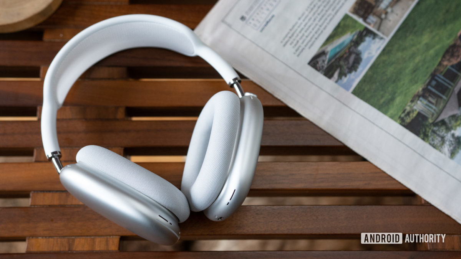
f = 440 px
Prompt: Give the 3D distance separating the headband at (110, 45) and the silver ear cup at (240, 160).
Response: approximately 18.6 centimeters

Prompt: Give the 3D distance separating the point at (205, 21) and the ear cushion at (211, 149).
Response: approximately 18.9 centimeters

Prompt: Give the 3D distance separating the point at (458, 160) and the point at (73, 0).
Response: approximately 41.8 centimeters

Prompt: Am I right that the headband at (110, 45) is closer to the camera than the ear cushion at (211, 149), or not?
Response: no

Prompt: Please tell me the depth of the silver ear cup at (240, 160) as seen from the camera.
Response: approximately 32.4 centimeters

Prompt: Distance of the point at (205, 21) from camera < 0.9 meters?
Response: yes

